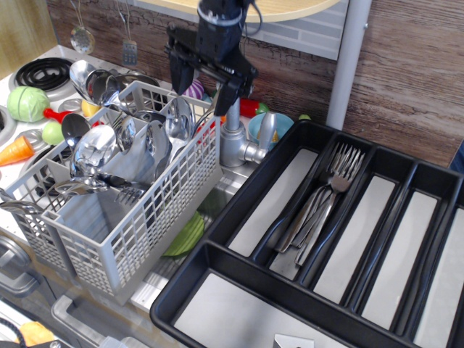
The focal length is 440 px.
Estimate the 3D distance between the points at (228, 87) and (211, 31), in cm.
5.8
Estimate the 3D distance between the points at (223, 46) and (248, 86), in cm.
4.9
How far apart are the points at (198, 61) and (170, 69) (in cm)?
3.3
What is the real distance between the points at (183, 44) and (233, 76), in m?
0.060
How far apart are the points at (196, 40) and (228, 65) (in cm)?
3.8
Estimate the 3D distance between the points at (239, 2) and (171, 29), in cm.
8.6
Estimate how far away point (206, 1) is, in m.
0.377
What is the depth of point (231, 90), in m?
0.434
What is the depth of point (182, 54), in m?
0.440
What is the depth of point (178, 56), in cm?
43.7
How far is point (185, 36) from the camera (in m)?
0.428
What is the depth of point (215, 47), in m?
0.408
